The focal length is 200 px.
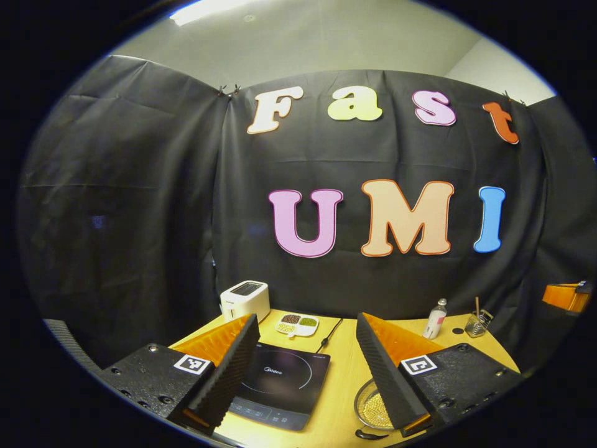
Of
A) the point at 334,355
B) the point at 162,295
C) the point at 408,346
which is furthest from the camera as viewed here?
the point at 162,295

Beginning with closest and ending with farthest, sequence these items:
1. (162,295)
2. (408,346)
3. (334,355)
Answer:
(408,346)
(334,355)
(162,295)

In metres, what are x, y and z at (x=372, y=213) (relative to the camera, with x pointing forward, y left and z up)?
(0.639, -0.251, 0.043)

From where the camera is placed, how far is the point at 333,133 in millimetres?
693

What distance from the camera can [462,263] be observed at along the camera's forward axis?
0.535 metres

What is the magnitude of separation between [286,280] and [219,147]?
0.841 m

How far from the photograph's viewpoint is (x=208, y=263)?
94.5 centimetres

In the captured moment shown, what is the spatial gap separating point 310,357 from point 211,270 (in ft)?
2.377

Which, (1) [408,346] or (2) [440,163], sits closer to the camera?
(1) [408,346]

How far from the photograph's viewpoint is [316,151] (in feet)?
2.368

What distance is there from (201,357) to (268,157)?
850 mm

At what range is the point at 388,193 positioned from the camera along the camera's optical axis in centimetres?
60.9

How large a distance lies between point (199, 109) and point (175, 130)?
0.210 m

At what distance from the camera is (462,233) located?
53.0cm

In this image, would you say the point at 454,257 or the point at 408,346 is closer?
the point at 408,346

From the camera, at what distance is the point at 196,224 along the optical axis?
0.884 meters

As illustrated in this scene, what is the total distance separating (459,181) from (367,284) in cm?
55.3

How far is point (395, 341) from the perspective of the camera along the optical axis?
91 mm

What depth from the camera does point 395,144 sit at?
0.598 m

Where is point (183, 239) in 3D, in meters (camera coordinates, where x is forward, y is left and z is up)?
(0.816, 0.540, -0.081)

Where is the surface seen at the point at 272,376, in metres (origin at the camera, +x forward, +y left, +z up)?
(0.361, 0.074, -0.441)

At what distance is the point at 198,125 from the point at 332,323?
3.995 ft

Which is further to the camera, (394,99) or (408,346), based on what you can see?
(394,99)
